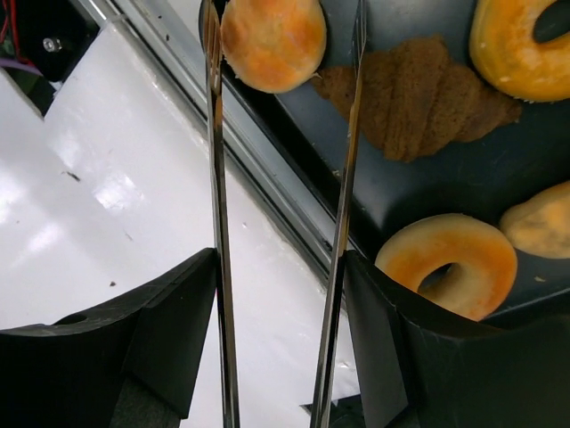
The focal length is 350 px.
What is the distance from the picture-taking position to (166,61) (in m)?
0.271

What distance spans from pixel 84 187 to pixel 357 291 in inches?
13.11

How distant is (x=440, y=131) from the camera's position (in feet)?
0.650

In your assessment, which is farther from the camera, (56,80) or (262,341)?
(262,341)

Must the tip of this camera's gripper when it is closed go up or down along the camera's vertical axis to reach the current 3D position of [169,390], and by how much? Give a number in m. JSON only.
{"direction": "down", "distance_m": 0.029}

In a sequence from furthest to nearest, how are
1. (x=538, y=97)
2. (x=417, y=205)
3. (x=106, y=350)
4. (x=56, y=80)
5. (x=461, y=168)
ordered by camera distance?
1. (x=56, y=80)
2. (x=417, y=205)
3. (x=461, y=168)
4. (x=538, y=97)
5. (x=106, y=350)

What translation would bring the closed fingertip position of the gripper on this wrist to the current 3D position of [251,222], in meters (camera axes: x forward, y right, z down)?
(0.158, -0.030, -0.009)

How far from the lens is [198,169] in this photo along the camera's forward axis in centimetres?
29.9

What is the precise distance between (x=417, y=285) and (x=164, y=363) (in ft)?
0.625

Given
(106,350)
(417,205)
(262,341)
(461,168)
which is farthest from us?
(262,341)

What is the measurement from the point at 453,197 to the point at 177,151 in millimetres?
224

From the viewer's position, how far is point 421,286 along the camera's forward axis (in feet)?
0.822

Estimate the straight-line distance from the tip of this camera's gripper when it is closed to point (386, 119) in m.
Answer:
0.107

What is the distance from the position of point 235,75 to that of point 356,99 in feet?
0.293

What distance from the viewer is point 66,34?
272 millimetres

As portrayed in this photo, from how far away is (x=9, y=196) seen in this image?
0.386 metres

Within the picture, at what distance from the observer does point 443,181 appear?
0.829 ft

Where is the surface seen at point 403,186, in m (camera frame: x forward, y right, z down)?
(0.263, 0.083, -0.018)

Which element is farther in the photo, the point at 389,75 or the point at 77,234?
the point at 77,234

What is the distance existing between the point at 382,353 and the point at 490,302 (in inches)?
7.51

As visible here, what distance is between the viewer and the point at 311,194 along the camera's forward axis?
285mm

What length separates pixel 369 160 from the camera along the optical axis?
0.261 m

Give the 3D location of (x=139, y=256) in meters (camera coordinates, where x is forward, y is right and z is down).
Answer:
(0.370, -0.163, 0.048)

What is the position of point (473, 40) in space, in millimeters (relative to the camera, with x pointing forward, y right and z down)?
(189, 99, -93)

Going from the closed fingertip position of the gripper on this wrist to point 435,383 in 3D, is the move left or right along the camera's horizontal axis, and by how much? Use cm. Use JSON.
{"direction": "right", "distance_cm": 2.9}

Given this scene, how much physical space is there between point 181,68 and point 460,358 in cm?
28.1

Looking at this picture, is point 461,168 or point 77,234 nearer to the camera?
point 461,168
